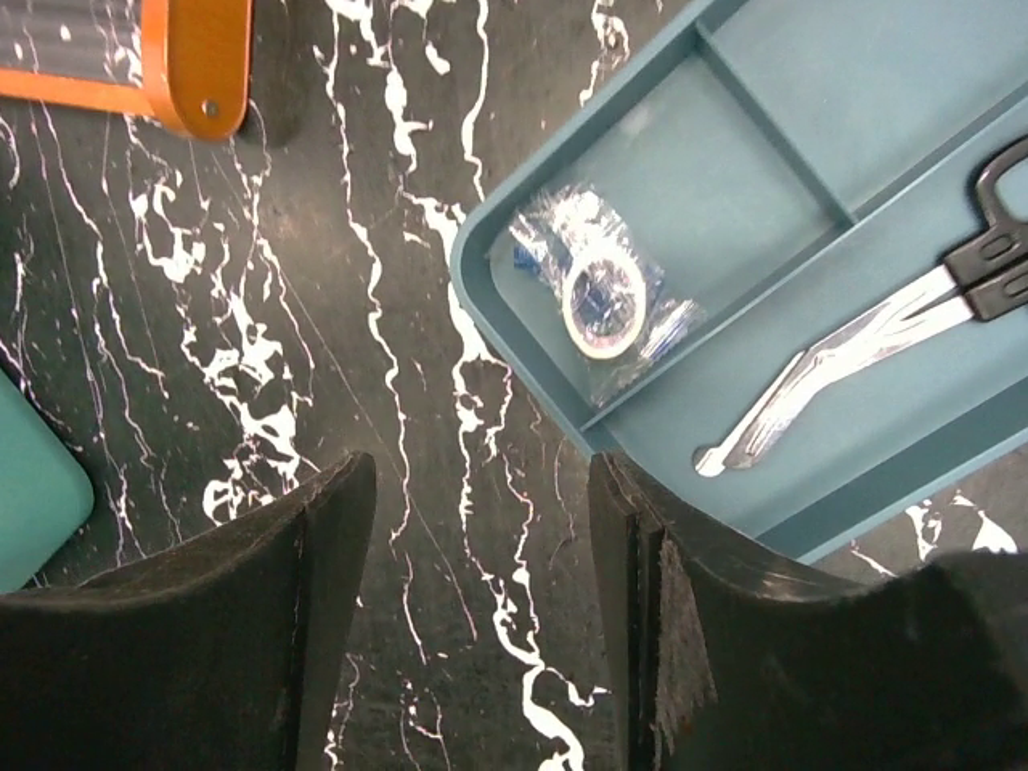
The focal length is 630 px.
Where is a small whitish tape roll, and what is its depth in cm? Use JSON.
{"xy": [598, 346], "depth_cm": 21.5}
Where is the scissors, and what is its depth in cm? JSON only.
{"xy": [987, 269], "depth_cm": 18.7}
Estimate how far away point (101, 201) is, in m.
0.27
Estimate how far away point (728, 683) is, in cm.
6.1
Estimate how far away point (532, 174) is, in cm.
19.8
